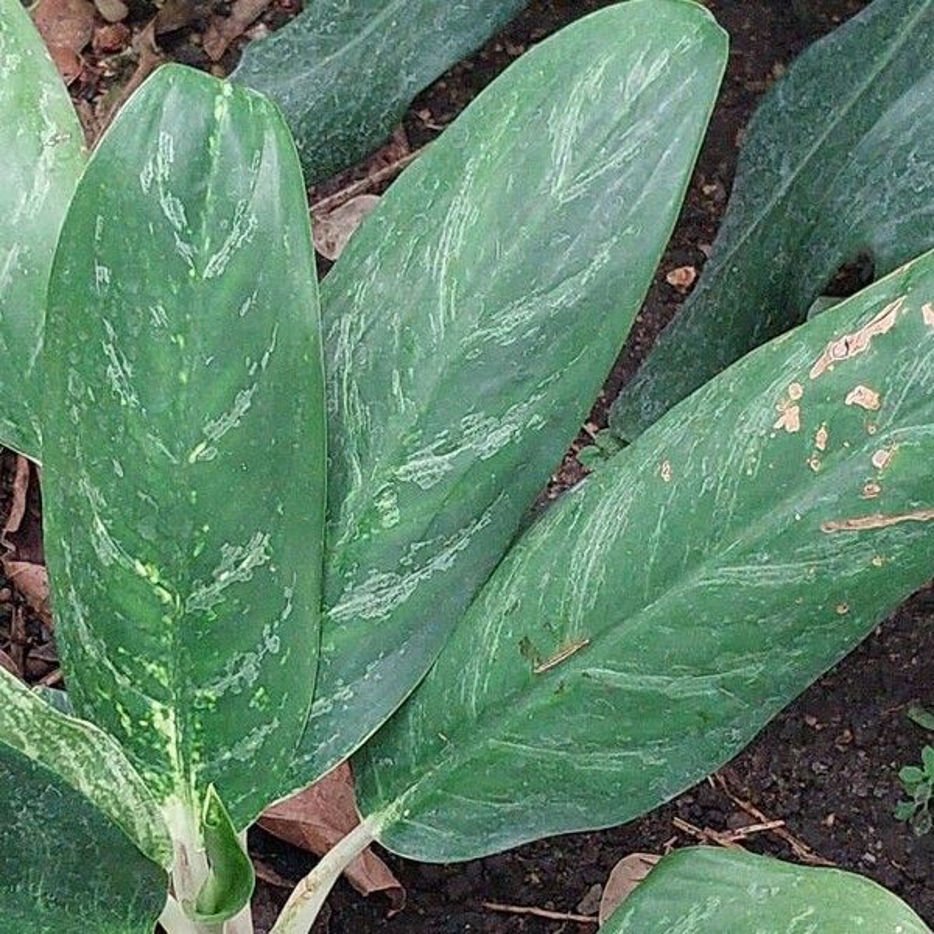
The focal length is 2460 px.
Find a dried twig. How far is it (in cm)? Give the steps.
Pixel: (775, 830)
Edge pixels: (713, 777), (835, 864)
Apparent size = sqrt((835 - 713)^2 + (864 - 777)^2) = 150 px
Real size: about 3.7 cm
Depth = focal length * real size / apparent size = 2460 * 3.7 / 150 = 60.7 cm
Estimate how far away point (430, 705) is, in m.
0.478
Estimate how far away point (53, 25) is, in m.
0.739
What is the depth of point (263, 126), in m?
0.434
